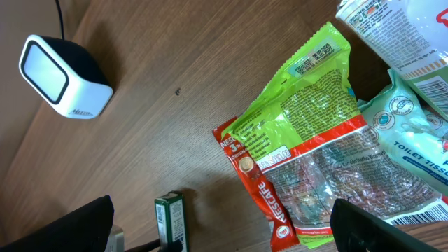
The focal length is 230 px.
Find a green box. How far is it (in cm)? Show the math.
Position in the image: (170, 204)
Edge pixels: (157, 223), (185, 221)
Size in pixels = sqrt((185 - 157)^2 + (223 - 221)^2) = 28 px
Actual size: about 3.8 cm
Distance from the camera = focal length * actual size / size in pixels = 230 * 3.8 / 28 = 31.2 cm
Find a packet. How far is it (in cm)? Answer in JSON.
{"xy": [305, 134], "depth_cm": 18.9}
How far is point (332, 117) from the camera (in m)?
0.17
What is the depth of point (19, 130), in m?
0.59
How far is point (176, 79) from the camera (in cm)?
31.5
